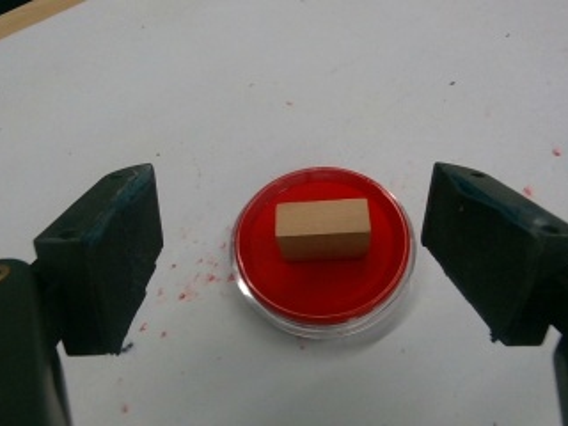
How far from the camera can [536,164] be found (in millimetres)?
191

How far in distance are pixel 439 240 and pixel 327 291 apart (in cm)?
6.4

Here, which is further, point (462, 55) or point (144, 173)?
point (462, 55)

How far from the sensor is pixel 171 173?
0.218 metres

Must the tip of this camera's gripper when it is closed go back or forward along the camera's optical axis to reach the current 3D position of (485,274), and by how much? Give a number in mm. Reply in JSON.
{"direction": "back", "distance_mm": 22}

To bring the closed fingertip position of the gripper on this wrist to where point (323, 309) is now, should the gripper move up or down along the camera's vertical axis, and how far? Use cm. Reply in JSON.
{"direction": "down", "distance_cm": 4.3}

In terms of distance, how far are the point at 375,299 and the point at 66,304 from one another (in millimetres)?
112

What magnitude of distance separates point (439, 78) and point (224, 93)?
0.132 m

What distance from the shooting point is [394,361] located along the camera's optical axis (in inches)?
5.99

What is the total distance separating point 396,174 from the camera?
0.198 m

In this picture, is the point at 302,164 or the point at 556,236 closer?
the point at 556,236

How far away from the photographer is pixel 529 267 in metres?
0.075

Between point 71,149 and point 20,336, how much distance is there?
0.706ft

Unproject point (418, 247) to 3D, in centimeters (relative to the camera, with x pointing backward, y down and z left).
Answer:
(-17.6, 1.6, -6.1)

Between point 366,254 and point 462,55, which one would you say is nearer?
point 366,254

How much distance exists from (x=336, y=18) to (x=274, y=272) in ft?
0.662

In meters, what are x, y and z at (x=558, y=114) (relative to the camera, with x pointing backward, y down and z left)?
(-0.205, -0.052, -0.144)

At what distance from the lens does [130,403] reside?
0.155m

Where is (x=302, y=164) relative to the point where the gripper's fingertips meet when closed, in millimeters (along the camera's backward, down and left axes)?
(-102, -22, -8)

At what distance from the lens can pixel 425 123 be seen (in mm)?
213

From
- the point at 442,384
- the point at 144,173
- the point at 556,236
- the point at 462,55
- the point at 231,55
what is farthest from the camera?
the point at 231,55

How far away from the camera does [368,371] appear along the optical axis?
15.1 cm

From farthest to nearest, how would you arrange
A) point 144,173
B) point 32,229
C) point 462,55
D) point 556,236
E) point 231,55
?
1. point 231,55
2. point 462,55
3. point 32,229
4. point 144,173
5. point 556,236

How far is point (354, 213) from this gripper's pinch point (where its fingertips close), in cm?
4.6

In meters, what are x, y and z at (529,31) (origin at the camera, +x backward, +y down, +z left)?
(-0.241, -0.113, -0.152)

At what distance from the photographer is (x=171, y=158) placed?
8.82 inches

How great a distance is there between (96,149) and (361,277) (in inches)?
7.09
